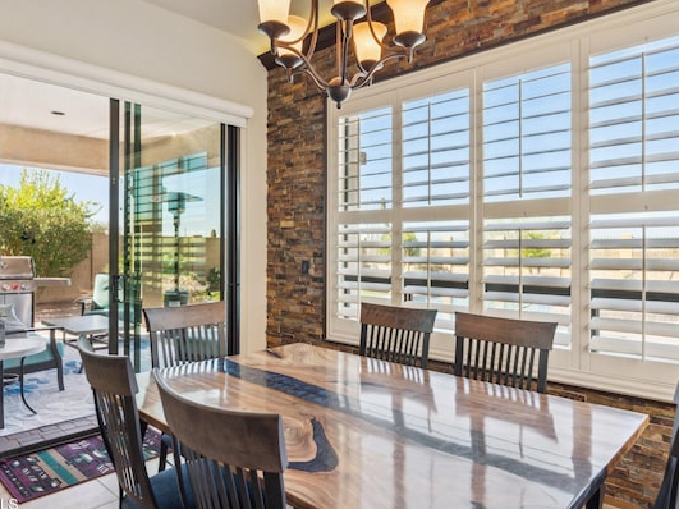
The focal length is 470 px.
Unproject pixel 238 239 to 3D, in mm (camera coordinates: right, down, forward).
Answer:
(-860, -125, 3993)

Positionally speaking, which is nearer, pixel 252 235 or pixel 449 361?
pixel 449 361

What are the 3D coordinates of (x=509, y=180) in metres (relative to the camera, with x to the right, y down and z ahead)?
(0.97, -0.42, 2.68)

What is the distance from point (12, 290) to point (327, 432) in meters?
2.58

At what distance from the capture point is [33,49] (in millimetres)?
2749

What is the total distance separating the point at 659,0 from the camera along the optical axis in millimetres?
2222

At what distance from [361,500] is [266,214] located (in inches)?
133

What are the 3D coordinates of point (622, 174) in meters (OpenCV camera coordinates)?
(1.38, -0.39, 2.31)

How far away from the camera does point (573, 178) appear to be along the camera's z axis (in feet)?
8.06

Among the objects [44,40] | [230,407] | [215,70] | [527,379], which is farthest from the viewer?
[215,70]

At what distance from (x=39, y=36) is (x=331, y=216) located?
2.18 meters

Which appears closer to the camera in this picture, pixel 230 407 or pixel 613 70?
pixel 230 407

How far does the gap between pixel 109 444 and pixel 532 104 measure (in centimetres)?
256

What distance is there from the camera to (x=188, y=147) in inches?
147

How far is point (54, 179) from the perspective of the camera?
10.5 ft

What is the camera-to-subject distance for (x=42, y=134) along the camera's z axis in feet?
10.2

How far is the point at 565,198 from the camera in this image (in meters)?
2.48

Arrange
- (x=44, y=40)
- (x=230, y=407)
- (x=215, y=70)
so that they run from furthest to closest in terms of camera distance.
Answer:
(x=215, y=70)
(x=44, y=40)
(x=230, y=407)

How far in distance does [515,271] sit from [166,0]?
9.72 ft

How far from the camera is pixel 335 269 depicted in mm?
3607

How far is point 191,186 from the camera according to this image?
3.77 m

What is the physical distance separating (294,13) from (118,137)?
1.54 meters
